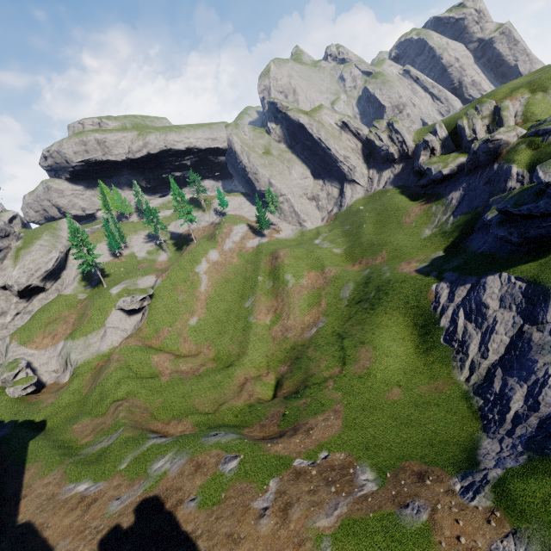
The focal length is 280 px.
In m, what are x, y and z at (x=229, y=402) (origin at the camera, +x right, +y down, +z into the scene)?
(-6.04, 16.67, 36.16)

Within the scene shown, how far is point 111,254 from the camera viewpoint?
71.8m

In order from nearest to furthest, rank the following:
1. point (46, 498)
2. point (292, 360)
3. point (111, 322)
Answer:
point (46, 498) → point (292, 360) → point (111, 322)

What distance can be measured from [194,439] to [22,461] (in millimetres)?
20074

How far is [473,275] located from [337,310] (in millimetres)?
19366

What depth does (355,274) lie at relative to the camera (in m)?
49.6

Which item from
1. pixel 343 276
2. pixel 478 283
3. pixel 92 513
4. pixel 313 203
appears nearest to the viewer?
pixel 92 513

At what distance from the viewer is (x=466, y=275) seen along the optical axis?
106 ft

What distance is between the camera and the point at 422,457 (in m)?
19.9

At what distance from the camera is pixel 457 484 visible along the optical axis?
54.5ft

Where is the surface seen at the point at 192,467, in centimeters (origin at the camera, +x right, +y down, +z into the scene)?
(-688, 1586, 2281)

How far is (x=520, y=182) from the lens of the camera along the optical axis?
121 feet

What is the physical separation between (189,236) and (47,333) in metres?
37.9

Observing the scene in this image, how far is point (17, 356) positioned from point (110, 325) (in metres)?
16.0

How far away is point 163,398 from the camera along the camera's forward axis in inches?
1489

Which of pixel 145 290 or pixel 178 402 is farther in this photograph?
pixel 145 290

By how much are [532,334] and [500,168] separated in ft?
95.3

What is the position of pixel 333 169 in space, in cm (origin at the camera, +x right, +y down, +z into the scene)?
(1579, -2890, 7488)

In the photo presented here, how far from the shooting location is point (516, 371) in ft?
73.9

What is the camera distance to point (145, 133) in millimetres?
78125

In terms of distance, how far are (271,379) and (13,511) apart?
2811 centimetres

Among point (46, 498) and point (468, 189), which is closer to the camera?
point (46, 498)
